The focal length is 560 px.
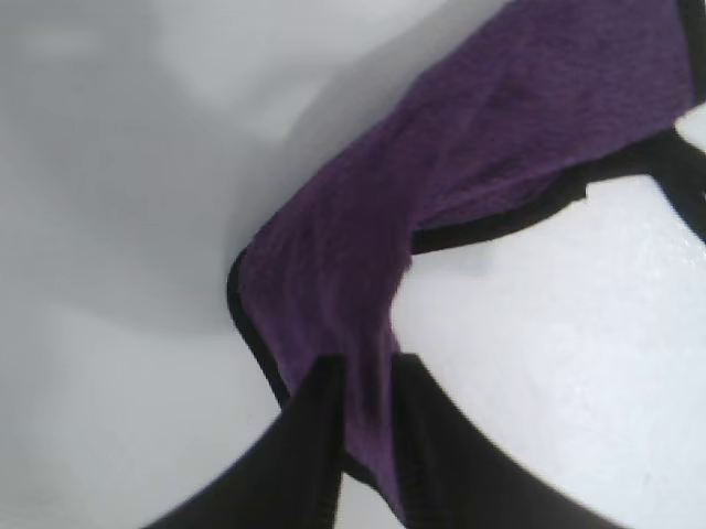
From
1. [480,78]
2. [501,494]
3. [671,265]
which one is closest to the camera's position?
[501,494]

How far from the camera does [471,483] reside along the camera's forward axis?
0.072 m

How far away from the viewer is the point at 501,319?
0.588 feet

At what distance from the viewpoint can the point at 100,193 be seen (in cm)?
17.3

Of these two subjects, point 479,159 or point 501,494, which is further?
point 479,159

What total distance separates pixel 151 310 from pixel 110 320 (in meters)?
0.014

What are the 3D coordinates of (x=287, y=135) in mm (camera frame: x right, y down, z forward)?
(-20, -34, 166)

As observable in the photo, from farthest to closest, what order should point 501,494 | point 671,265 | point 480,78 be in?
point 671,265, point 480,78, point 501,494

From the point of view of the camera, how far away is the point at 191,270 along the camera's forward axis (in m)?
0.179

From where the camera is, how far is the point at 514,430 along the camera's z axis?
18.9cm

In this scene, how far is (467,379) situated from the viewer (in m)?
0.185

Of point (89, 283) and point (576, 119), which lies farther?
point (89, 283)

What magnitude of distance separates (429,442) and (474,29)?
0.118 m

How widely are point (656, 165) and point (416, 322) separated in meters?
0.084

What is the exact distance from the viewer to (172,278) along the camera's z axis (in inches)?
7.07

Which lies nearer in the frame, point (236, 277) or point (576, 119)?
point (576, 119)

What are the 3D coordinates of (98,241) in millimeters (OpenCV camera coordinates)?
(-80, -3, 177)

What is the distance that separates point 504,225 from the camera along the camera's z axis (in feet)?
0.553

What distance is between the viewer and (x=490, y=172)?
0.152 metres

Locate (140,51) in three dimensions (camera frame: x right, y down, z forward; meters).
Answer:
(-0.061, -0.057, 0.162)

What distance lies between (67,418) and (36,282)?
4.9 cm

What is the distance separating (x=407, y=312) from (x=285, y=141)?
65mm

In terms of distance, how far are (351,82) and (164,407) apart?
123 millimetres
